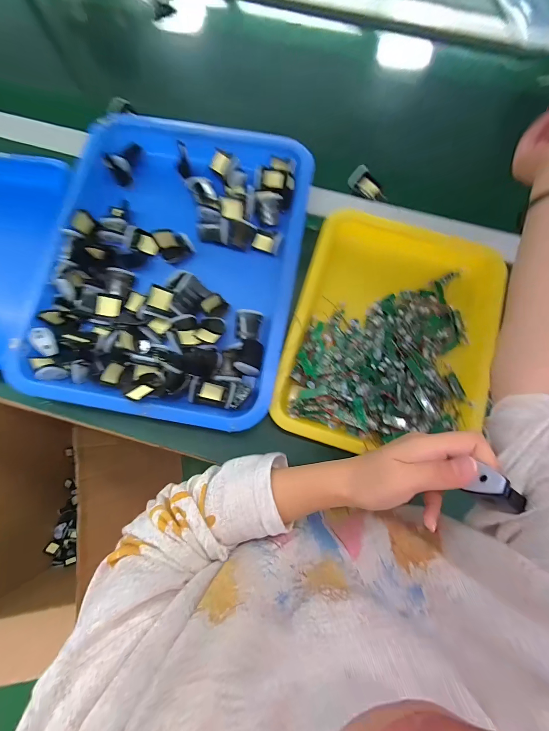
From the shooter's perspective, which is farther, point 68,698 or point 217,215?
point 217,215

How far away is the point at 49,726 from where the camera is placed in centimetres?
15.3

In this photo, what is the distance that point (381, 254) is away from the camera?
41.3 cm

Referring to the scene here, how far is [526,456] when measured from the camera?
191mm

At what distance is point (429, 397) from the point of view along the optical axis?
36.9cm

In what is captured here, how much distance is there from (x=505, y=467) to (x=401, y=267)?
305 mm

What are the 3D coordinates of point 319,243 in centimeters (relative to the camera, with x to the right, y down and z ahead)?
(6.4, -17.5, 40.3)

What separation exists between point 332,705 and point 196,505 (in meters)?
0.159

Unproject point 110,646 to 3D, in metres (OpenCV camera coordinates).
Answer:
(-0.105, 0.179, 0.179)

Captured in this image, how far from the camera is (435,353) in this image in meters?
0.386

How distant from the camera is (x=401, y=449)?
21.4 cm

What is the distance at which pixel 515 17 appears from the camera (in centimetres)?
55.7

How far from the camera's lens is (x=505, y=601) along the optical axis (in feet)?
0.545

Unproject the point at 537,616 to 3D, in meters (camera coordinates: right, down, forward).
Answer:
(0.145, 0.139, 0.155)

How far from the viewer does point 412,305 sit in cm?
40.2

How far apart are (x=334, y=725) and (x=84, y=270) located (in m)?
0.505

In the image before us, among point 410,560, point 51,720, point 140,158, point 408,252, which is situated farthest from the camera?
point 140,158

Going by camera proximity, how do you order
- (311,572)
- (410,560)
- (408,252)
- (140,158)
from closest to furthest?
(410,560), (311,572), (408,252), (140,158)

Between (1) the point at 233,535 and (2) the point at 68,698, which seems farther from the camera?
(1) the point at 233,535

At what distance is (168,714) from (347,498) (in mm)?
158

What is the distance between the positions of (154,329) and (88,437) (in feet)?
0.891

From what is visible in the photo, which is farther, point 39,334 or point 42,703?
point 39,334

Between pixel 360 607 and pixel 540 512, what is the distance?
0.439ft
